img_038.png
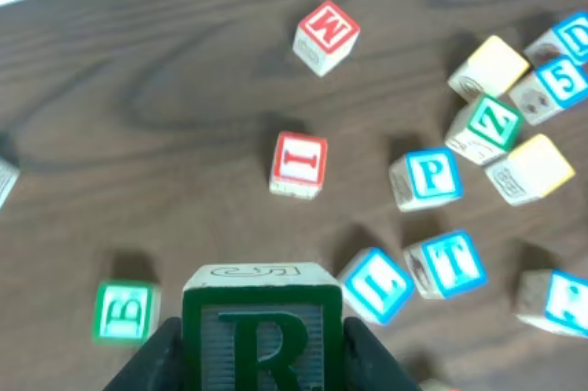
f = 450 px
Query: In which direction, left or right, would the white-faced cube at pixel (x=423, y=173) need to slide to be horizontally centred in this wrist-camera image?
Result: left
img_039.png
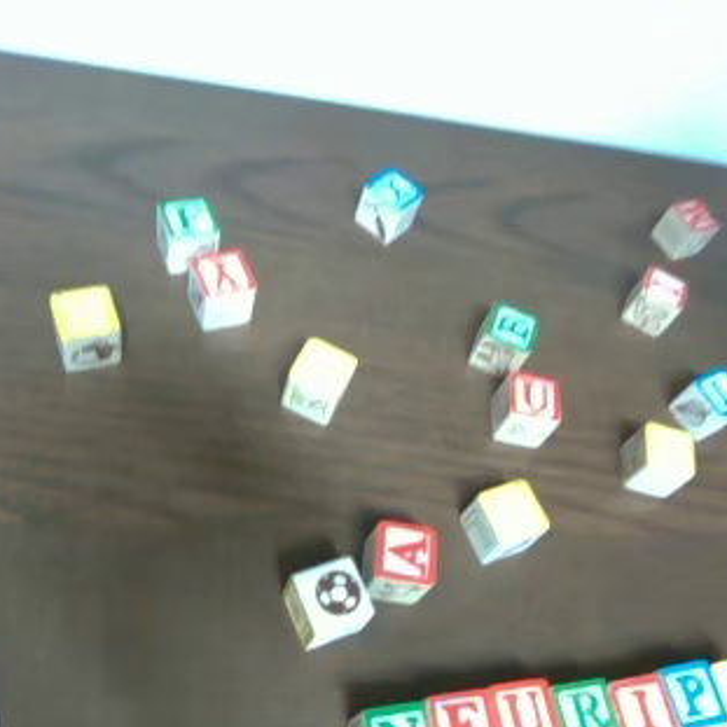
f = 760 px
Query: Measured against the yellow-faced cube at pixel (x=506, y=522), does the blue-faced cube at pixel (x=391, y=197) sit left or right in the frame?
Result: left
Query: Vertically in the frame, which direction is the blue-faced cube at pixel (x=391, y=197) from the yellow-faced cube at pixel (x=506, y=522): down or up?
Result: up
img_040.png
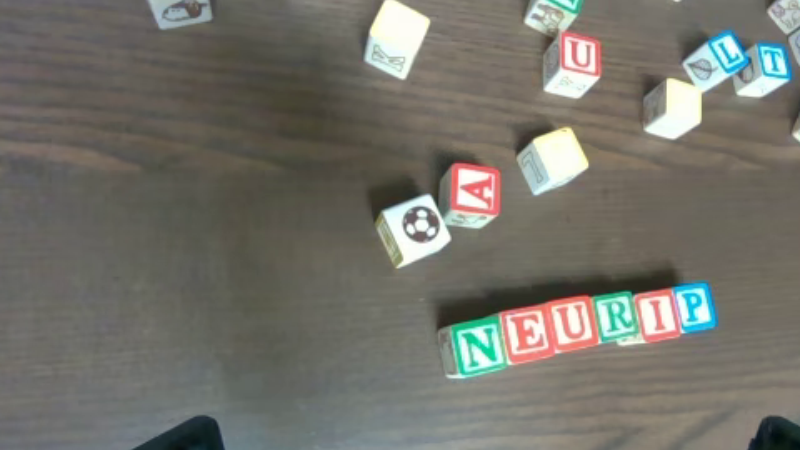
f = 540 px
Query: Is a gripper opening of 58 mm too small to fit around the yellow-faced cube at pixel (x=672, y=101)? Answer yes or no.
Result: no
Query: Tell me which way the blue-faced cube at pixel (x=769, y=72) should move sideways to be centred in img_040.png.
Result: left
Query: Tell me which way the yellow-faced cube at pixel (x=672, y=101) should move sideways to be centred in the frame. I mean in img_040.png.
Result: left
